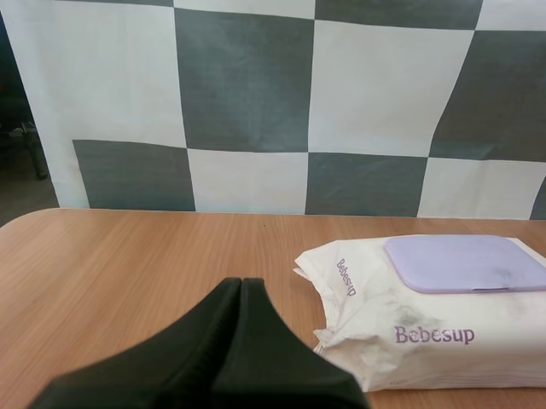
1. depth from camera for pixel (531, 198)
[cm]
43.9
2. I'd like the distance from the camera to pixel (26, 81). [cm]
39.3
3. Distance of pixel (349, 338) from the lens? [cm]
20.8
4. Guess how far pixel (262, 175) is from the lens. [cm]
43.3
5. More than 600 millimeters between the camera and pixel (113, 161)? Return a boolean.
false
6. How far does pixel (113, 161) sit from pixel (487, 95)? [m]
0.459
